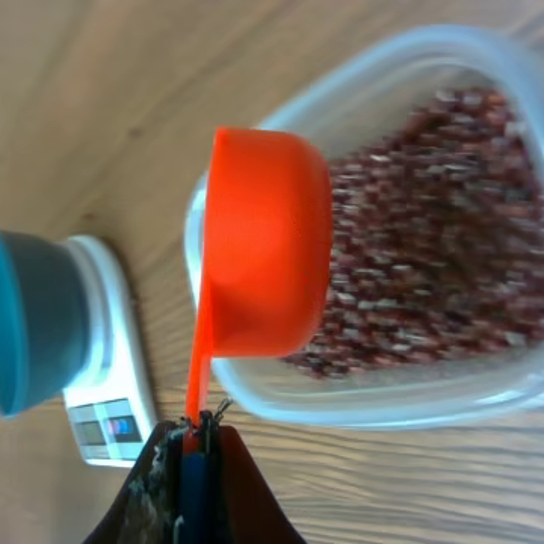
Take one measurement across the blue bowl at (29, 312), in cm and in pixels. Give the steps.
Actual size ≈ 13.8 cm
Opposite edges: (13, 232), (44, 399)
Size in the image = √((44 − 13)² + (399 − 232)²) = 170 px
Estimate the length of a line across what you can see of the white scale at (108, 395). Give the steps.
Actual size ≈ 21.4 cm
Opposite edges: (75, 236), (121, 466)
Size in the image = √((121 − 75)² + (466 − 236)²) = 235 px
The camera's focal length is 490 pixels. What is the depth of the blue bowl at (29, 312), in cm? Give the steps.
Depth = focal length × actual size / size in the image = 490 × 13.8 / 170 = 39.8 cm
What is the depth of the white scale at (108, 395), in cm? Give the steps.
Depth = focal length × actual size / size in the image = 490 × 21.4 / 235 = 44.6 cm
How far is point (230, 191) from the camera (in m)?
0.110
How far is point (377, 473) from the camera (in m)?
0.249
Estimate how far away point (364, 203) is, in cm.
20.4
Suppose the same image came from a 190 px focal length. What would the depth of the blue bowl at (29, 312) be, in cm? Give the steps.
Depth = focal length × actual size / size in the image = 190 × 13.8 / 170 = 15.4 cm
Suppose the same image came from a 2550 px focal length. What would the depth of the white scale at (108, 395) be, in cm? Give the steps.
Depth = focal length × actual size / size in the image = 2550 × 21.4 / 235 = 232.2 cm
